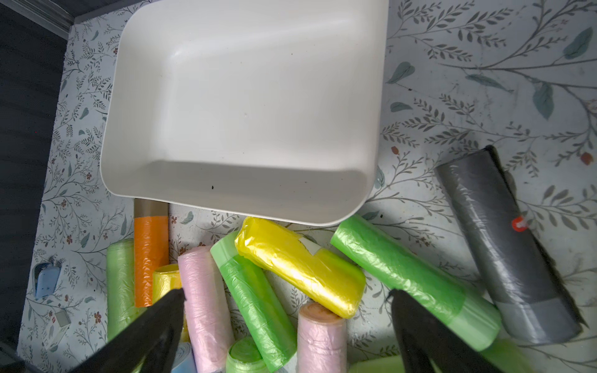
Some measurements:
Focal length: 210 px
### In gripper-forward terms, how far away is the yellow roll @ (166,275) from the tips?
133 mm.

### How far off is the pale pink roll @ (322,327) from the hand's fingertips?
144 mm.

### Horizontal alignment with the green roll @ (270,327) requires moving which way, left or right?
Left.

### how far ahead along the gripper direction is the green roll @ (270,327)
78 mm.

### Quick one: lateral offset from the jaws to the yellow roll @ (166,275)?
Left by 163 mm.

### Camera view: the dark grey roll @ (483,185) left or right of the gripper?
Right.

